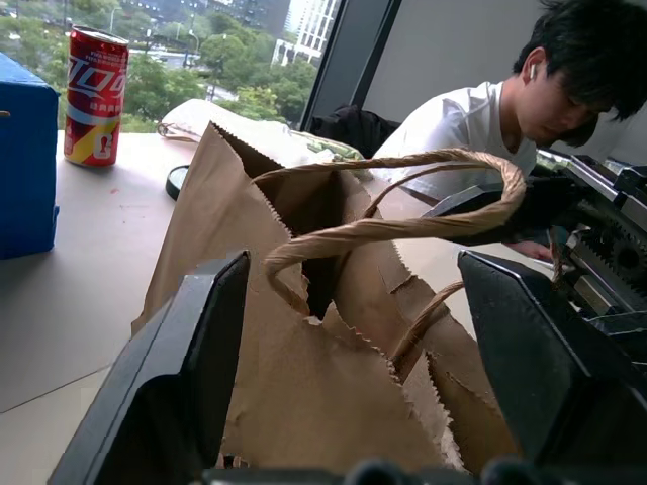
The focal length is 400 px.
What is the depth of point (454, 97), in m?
0.906
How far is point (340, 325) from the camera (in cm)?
12.3
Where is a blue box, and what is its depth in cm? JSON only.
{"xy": [25, 167], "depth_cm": 26.1}
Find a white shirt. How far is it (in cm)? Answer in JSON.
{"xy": [460, 125], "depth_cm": 88.3}
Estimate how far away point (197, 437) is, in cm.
6.6
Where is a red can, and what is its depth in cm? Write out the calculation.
Location: (94, 96)
Endpoints: (93, 166), (99, 31)
Size in the image = sqrt((99 - 93)**2 + (166 - 31)**2) = 135 px
Physical size ~ 14.1 cm
Distance = focal length * physical size / size in the image = 400 * 14.1 / 135 = 41.8 cm
